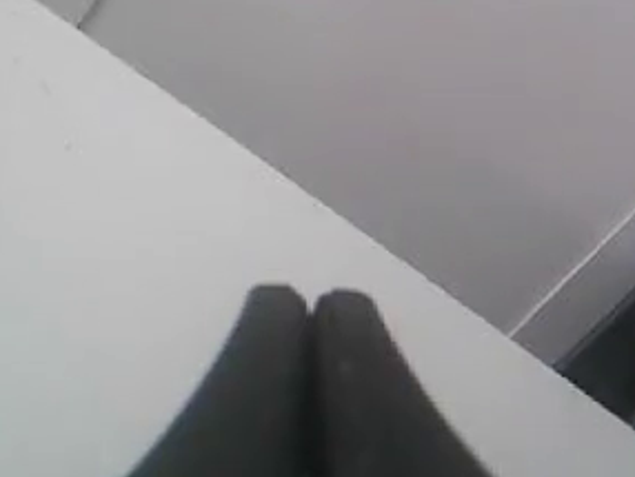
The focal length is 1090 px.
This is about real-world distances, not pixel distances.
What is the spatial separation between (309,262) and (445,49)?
307 millimetres

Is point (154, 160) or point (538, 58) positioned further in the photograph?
point (538, 58)

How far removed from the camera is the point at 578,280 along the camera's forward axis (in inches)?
35.80

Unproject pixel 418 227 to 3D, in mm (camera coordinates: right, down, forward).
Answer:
(85, -10, 925)

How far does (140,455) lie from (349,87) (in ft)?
1.610

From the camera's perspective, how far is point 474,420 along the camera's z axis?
1.897 ft

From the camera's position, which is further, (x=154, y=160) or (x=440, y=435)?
(x=154, y=160)

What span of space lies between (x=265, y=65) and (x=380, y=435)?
810mm

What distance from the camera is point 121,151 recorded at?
57.8 cm

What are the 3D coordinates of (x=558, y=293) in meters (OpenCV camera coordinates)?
(0.198, 0.044, 0.919)

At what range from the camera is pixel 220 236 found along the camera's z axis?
0.572 metres

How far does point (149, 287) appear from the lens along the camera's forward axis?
51.1 cm

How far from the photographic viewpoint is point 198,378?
0.485 metres

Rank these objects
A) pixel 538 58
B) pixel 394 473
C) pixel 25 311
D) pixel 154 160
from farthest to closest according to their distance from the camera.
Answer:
pixel 538 58, pixel 154 160, pixel 25 311, pixel 394 473

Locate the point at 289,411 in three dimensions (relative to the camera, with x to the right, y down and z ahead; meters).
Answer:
(-0.002, 0.014, 0.093)

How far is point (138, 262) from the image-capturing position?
0.519 m

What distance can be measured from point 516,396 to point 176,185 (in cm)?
21.7

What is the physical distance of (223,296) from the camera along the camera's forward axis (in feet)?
1.758

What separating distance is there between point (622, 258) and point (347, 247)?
13.50 inches

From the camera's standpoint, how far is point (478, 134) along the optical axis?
2.845 ft

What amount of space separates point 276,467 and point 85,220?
17.63 inches

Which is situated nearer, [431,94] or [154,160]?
[154,160]

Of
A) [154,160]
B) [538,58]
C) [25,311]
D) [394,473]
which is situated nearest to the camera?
[394,473]
